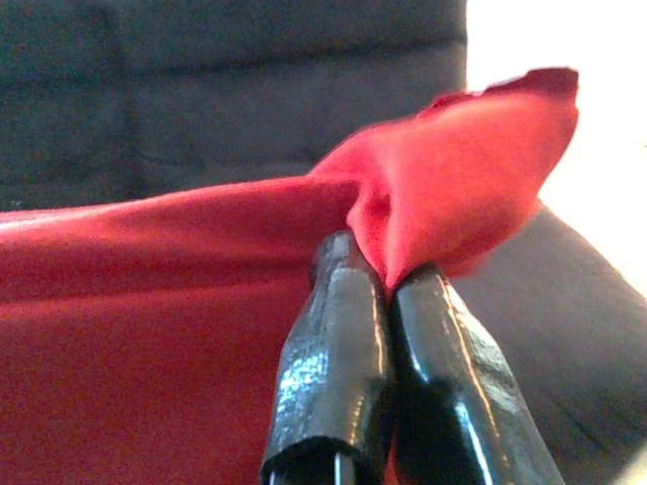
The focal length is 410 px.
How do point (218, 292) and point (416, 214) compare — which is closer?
point (416, 214)

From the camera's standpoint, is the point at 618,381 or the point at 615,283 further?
the point at 615,283

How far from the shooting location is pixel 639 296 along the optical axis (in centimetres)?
38.9

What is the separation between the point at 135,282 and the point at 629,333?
1.326 ft

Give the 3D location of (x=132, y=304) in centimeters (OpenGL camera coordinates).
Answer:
(-4.5, -1.6, -9.5)

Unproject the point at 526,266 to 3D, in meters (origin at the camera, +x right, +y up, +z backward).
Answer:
(0.216, -0.031, -0.431)

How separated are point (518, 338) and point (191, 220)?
0.338 meters

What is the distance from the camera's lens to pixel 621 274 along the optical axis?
421mm

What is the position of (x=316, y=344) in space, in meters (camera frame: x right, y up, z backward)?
(-0.001, -0.015, -0.058)

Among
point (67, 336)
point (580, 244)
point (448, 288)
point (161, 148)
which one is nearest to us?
point (448, 288)

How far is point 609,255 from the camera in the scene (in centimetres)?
45.4

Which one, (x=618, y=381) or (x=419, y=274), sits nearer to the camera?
(x=419, y=274)

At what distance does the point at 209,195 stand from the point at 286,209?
0.020 meters

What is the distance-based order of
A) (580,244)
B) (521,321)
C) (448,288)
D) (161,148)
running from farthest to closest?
1. (161,148)
2. (580,244)
3. (521,321)
4. (448,288)

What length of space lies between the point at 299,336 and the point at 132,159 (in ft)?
2.743

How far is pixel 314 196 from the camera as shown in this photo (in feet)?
0.336

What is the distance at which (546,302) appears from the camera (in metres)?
0.386

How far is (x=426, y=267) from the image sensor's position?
0.071 meters

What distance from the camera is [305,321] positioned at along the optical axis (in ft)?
0.206

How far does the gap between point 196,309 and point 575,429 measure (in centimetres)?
32.3

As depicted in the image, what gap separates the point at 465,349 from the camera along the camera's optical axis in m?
0.059

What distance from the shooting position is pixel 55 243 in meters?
0.092

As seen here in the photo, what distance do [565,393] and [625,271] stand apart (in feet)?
0.623
